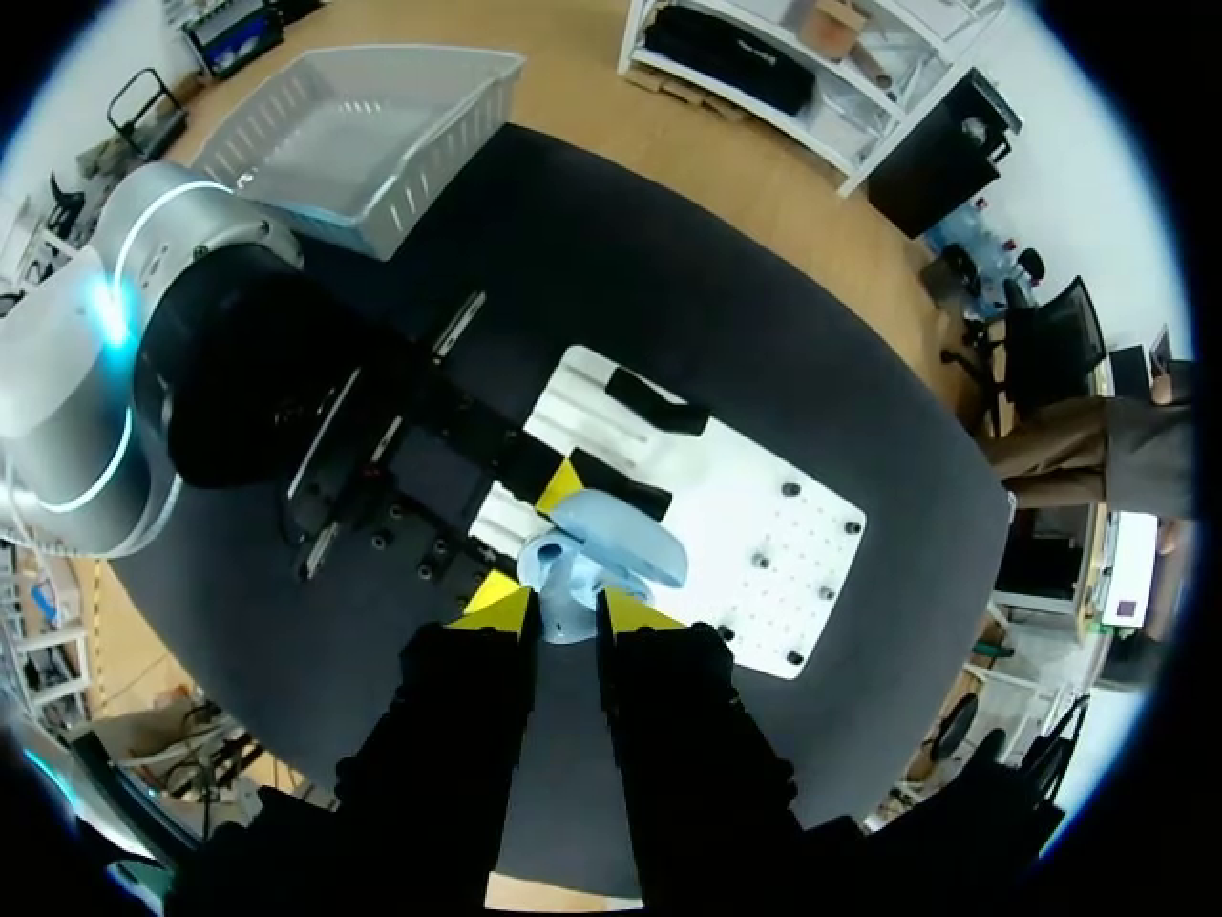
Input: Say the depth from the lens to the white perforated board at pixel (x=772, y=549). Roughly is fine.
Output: 28 centimetres
